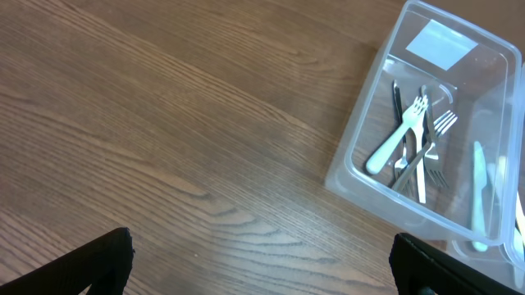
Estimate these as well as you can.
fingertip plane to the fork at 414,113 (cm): 33.3
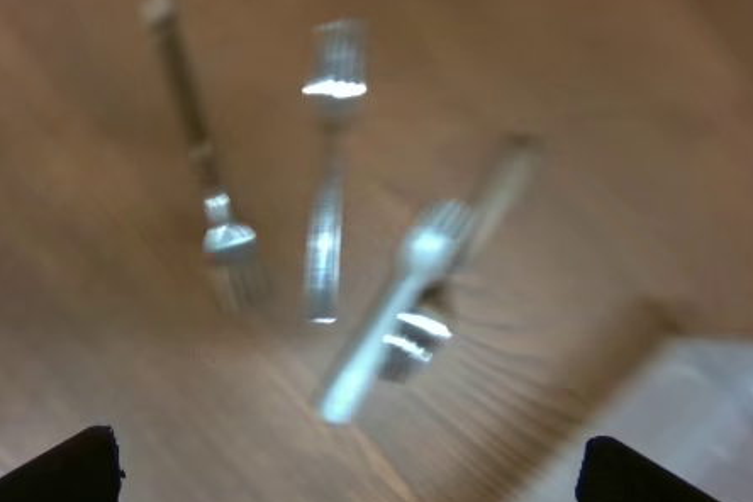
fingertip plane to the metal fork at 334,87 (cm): 29.3
